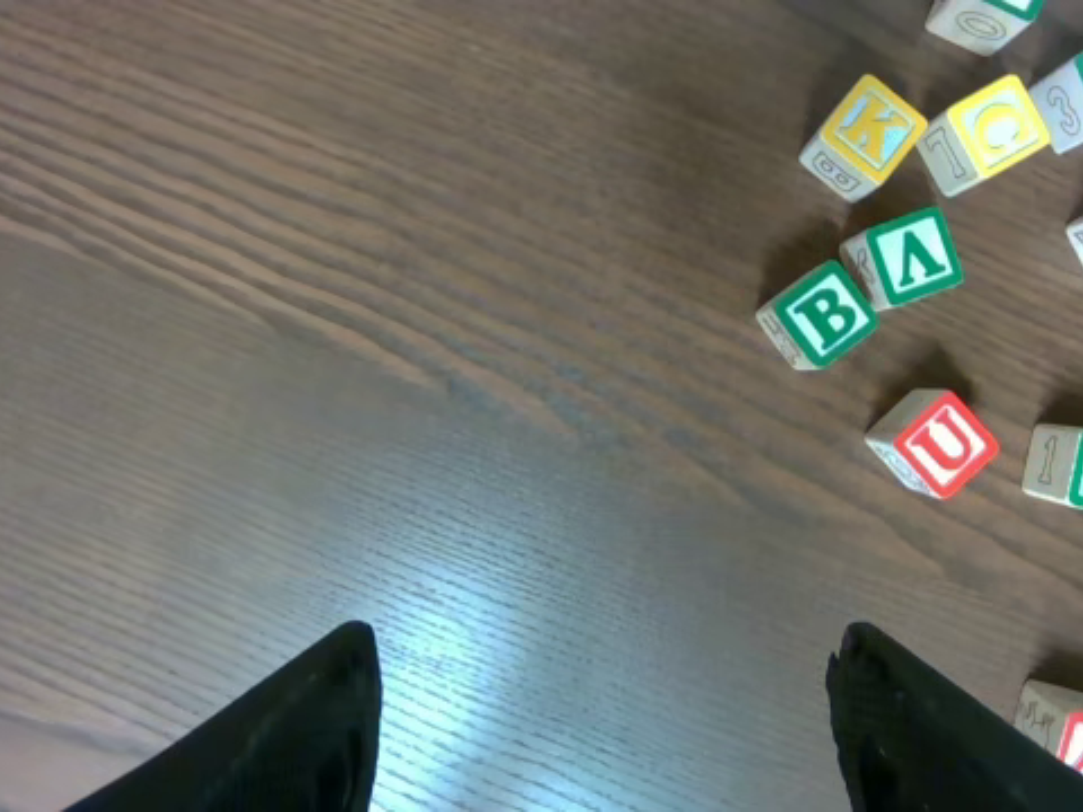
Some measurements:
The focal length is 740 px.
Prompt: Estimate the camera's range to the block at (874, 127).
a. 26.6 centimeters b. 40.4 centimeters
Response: a.

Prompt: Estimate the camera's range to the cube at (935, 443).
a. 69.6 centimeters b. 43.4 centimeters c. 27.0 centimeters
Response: c.

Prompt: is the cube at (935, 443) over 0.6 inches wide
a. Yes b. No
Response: a.

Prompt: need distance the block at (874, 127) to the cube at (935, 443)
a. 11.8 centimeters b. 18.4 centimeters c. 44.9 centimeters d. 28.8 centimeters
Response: a.

